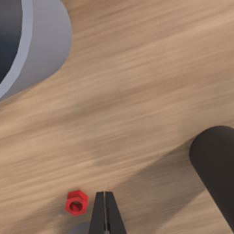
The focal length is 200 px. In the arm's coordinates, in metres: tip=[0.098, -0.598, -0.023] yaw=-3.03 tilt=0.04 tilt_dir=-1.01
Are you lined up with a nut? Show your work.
Nut: pixel (75, 207)
Going straight down, the gripper lands at: (103, 172)
Gap right in the picture ≈ -0.026 m
Gap up in the picture ≈ -0.034 m
Picture right, in the arm's axes = (cos(yaw), sin(yaw)) = (cos(-3.03), sin(-3.03)) = (-0.994, -0.111)
Picture up, in the arm's axes = (-sin(yaw), cos(yaw)) = (0.111, -0.994)
Move = gap right × picture right + gap up × picture up = -0.026 × (-0.994, -0.111) + (-0.034) × (0.111, -0.994) = (0.022, 0.037) m
New position = tip + move = (0.098, -0.598) + (0.022, 0.037) = (0.120, -0.561) m
Length of the move = √(0.022² + 0.037²) = 0.043 m
Lined up (within 0.02 m)? 0.043 ≥ 0.02, so no
